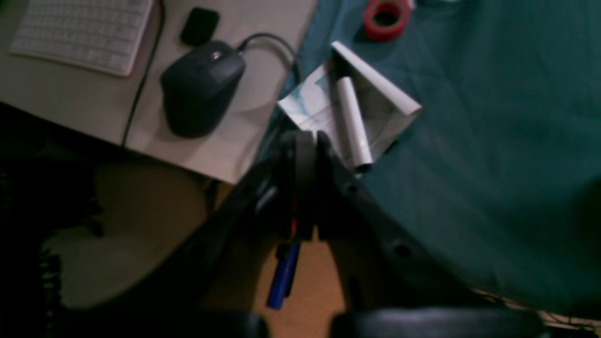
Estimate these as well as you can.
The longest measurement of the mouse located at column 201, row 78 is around 11.7 centimeters.
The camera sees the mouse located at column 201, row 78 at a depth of 26.8 centimeters.
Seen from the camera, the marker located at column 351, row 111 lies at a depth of 26.1 centimeters.
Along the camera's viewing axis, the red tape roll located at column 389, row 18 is 28.5 centimeters out.
